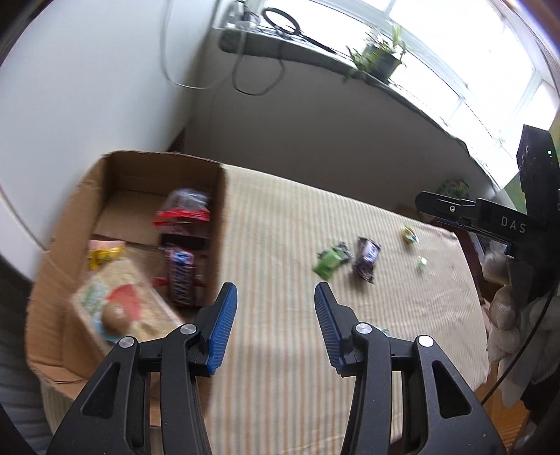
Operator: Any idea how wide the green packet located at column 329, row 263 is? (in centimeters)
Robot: ~3.1 cm.
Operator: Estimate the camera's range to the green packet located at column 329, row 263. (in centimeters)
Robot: ~26.7 cm.
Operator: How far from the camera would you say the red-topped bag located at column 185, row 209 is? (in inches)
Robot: ~7.7 in.
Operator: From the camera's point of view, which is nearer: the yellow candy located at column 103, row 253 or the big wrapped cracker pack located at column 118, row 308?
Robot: The big wrapped cracker pack.
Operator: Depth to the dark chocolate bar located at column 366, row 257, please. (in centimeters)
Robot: ~27.7 cm.
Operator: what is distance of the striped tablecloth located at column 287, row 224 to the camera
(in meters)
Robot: ~0.294 m.
